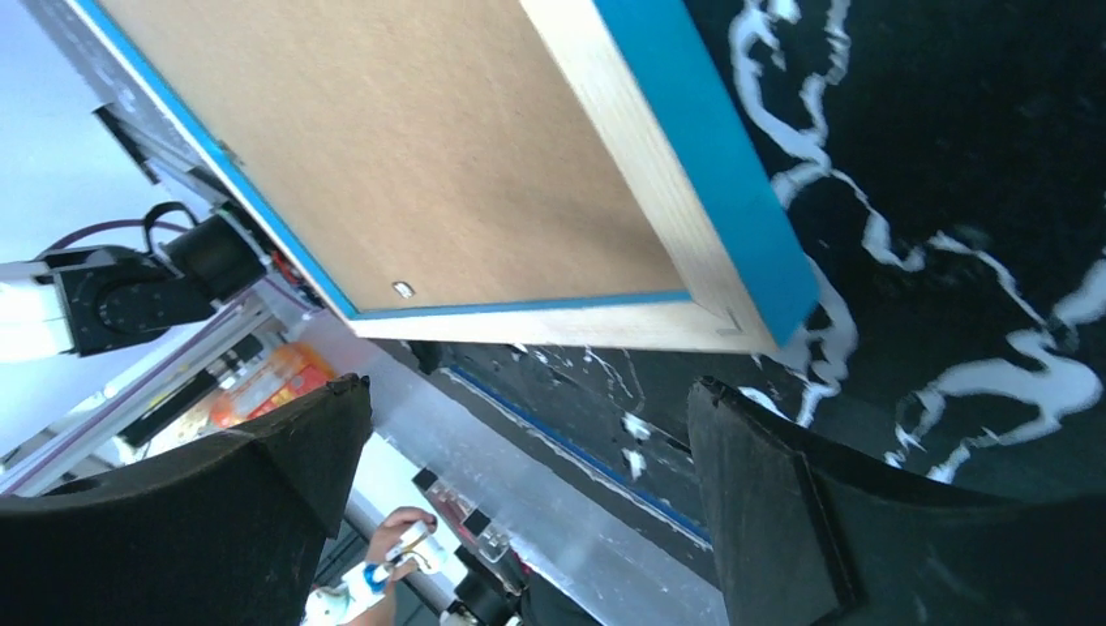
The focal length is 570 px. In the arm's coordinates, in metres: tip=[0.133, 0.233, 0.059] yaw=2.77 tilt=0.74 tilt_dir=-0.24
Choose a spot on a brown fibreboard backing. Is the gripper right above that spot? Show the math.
Brown fibreboard backing: at (397, 118)
Spot straight below the gripper: (602, 310)
Gap right in the picture ≈ -0.086 m
Gap up in the picture ≈ 0.022 m
Picture right, in the arm's axes = (cos(yaw), sin(yaw)) = (cos(2.77), sin(2.77)) = (-0.932, 0.363)
Picture up, in the arm's axes = (-sin(yaw), cos(yaw)) = (-0.363, -0.932)
Move = gap right * picture right + gap up * picture up = -0.086 * (-0.932, 0.363) + 0.022 * (-0.363, -0.932) = (0.072, -0.052) m
Target = tip + move = (0.133, 0.233) + (0.072, -0.052) = (0.205, 0.181) m
Length of the move = sqrt(0.072^2 + (-0.052)^2) = 0.089 m
Lined up (within 0.02 m)? 0.089 >= 0.02, so no
